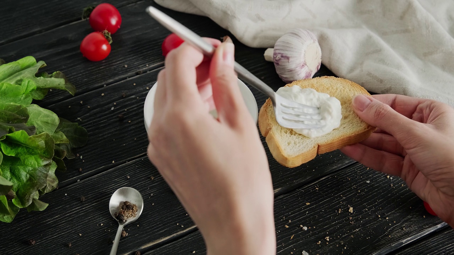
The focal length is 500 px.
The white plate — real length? Around 99 millimetres
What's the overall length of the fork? Around 179 millimetres
